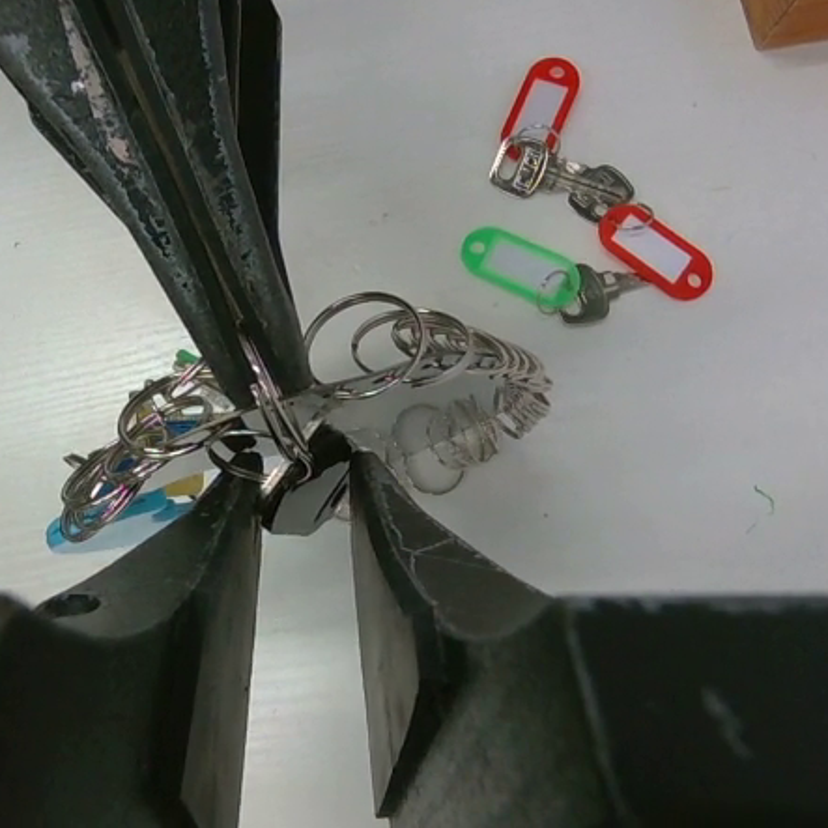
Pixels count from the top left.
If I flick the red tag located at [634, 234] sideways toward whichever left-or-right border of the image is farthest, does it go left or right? left
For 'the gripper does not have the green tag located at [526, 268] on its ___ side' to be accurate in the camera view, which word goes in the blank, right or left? left
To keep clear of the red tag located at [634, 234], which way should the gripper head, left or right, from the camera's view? left
